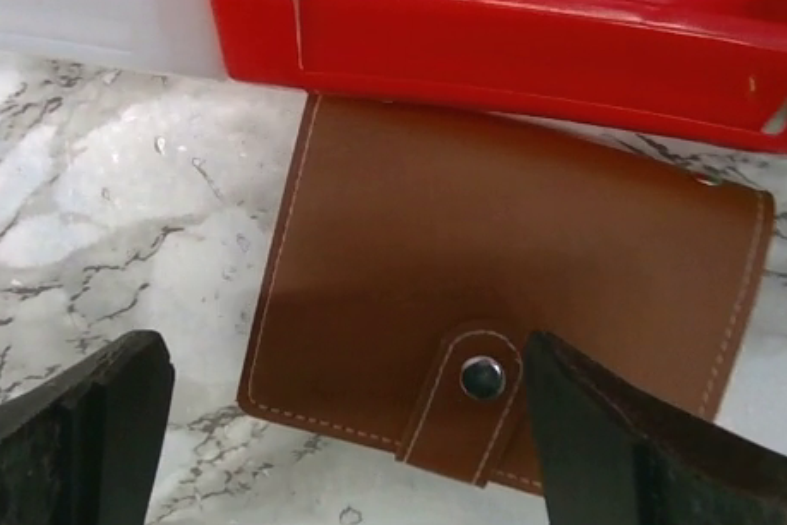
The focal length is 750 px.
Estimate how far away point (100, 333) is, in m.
0.19
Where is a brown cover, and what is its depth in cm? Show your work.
Pixel: (474, 230)
Endpoints: (273, 242), (731, 364)
Apparent span = sqrt((731 - 273)**2 + (364 - 242)**2) = 474 px
Real span ~ 10.3 cm
Depth = focal length * real span / apparent span = 750 * 10.3 / 474 = 16.3 cm
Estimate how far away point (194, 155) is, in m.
0.18
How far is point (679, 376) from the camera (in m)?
0.16
